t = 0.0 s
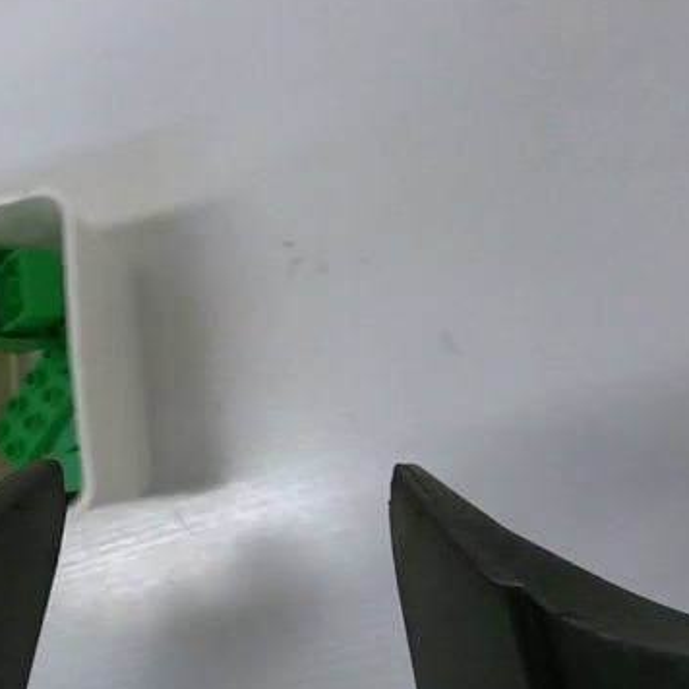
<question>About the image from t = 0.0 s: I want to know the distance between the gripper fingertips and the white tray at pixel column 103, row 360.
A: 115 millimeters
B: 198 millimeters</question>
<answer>B</answer>
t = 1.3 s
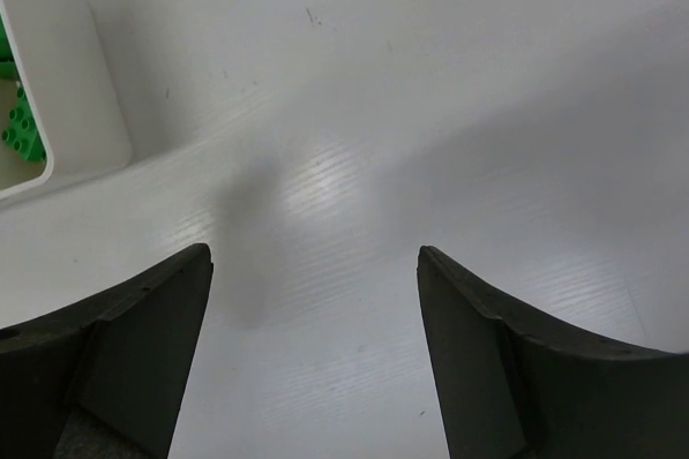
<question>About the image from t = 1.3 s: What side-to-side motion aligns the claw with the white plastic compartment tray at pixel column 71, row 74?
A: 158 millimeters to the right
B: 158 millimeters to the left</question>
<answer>B</answer>
